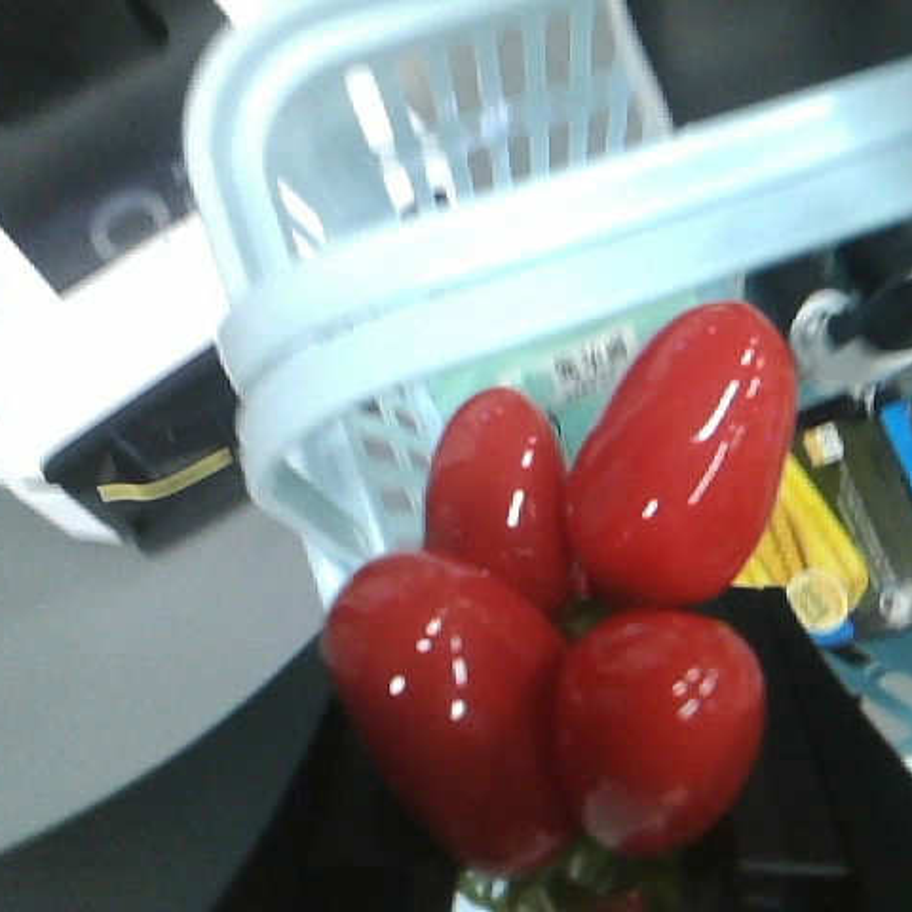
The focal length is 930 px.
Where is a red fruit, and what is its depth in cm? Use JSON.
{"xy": [441, 660], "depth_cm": 7.8}
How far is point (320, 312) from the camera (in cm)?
17.8
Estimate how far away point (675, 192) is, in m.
0.17
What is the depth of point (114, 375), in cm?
76.6
